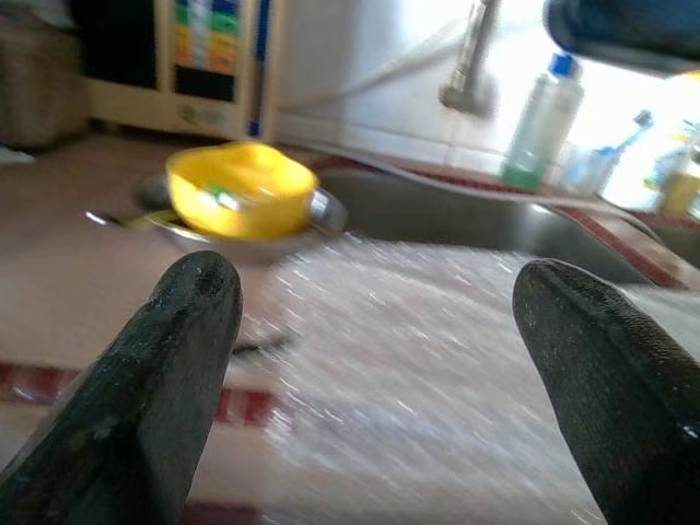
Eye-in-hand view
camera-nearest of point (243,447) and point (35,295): Point (243,447)
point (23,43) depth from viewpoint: 391 mm
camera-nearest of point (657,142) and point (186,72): Point (186,72)
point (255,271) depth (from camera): 312 mm
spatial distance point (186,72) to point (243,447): 445 mm
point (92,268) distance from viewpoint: 296 mm
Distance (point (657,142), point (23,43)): 837 mm
